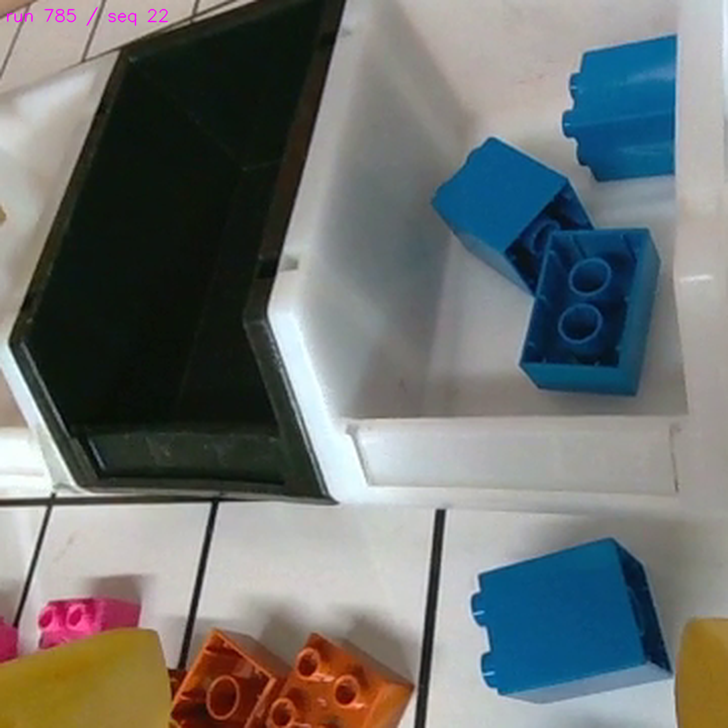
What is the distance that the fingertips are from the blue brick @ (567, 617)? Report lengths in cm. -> 11.7 cm
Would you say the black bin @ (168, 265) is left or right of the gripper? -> Left
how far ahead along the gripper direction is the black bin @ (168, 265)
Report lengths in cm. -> 25.7 cm
